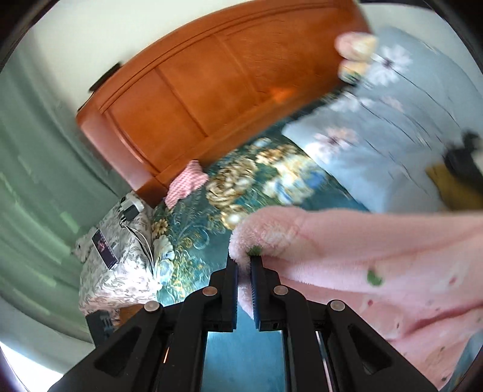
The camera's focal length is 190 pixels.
What's the camera depth reading for the pink garment at x=192, y=178? Use meters. Roughly is fine. -> 0.76 m
Where along the depth axis is the orange wooden headboard, counting from the camera? Use meters. Roughly is fine. -> 0.62 m
The pink garment at x=192, y=178 — real length? Use meters. Roughly is fine. -> 0.20 m
